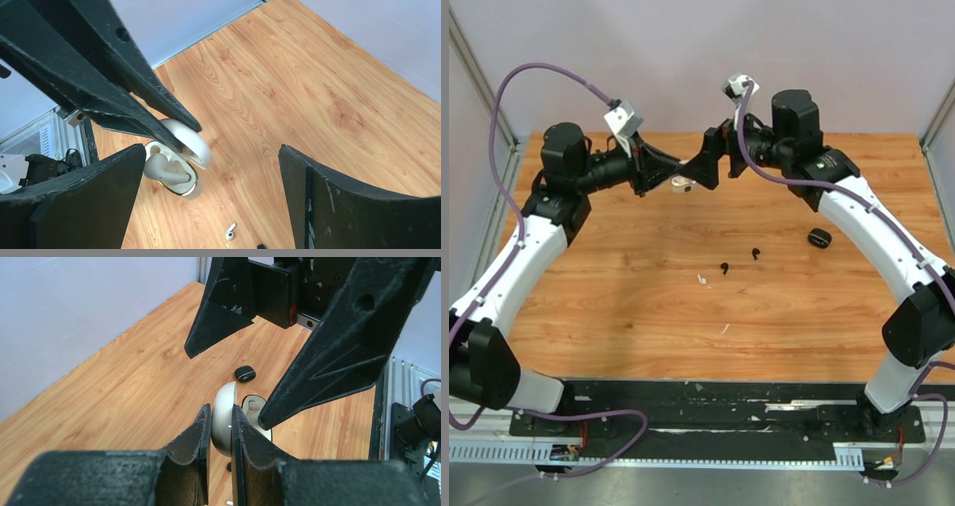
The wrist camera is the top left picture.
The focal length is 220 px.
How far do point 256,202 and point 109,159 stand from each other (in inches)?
14.88

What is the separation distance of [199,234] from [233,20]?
1.993ft

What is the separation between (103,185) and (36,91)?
0.742 metres

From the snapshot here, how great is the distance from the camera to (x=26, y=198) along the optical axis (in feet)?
0.198

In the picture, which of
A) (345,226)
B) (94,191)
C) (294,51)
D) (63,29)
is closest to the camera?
(345,226)

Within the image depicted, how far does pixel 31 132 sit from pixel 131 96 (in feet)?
2.512

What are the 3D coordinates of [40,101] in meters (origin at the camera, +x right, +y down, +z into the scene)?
(-0.542, -0.069, 0.675)

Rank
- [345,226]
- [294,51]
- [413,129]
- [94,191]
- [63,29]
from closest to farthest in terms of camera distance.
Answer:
[345,226] → [94,191] → [63,29] → [413,129] → [294,51]

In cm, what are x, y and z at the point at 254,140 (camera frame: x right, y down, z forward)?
(8.2, 3.7, 49.7)

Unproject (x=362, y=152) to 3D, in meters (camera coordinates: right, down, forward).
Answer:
(0.280, 0.056, 0.429)

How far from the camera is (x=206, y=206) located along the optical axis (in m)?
0.460

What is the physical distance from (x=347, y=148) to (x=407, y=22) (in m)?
0.254

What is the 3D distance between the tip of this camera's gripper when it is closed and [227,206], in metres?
0.336

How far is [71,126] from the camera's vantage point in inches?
25.89

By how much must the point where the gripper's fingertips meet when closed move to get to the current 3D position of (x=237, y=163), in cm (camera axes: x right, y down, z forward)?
(4.6, 6.8, 33.4)

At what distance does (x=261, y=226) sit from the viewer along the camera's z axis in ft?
1.370

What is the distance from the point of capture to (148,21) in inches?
25.22

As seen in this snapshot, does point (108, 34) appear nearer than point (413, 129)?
Yes

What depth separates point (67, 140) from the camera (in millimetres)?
638

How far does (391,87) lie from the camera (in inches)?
18.46

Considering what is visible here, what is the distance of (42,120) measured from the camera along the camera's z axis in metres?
0.702

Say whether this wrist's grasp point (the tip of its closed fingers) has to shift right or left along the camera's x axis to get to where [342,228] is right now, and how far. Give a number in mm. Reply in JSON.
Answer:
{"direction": "right", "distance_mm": 45}

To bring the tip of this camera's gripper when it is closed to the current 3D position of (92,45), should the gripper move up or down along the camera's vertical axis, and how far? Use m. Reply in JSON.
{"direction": "up", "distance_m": 0.069}

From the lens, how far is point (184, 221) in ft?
1.502

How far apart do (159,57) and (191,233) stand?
52.6 centimetres

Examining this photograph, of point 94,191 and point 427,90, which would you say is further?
point 427,90
